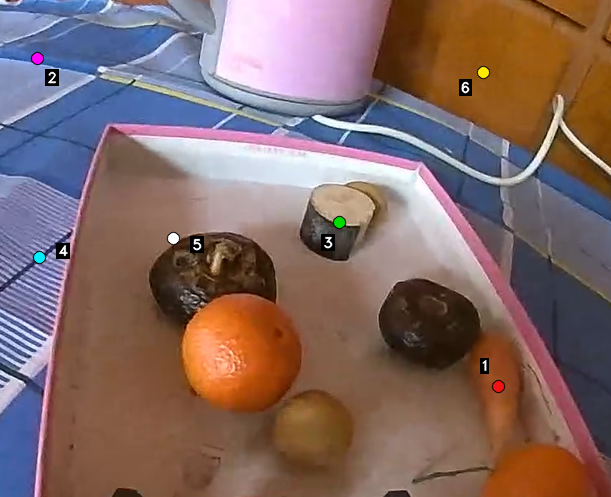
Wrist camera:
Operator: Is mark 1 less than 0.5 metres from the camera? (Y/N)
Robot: Y
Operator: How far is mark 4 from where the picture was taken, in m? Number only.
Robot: 0.205
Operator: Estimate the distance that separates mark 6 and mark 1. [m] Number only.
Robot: 0.411
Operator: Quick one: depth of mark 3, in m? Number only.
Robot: 0.240
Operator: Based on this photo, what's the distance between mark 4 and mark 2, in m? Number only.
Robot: 0.304
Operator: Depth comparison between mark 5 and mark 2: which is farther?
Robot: mark 2
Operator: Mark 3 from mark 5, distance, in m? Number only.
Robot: 0.077
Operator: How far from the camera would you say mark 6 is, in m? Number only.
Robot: 0.502
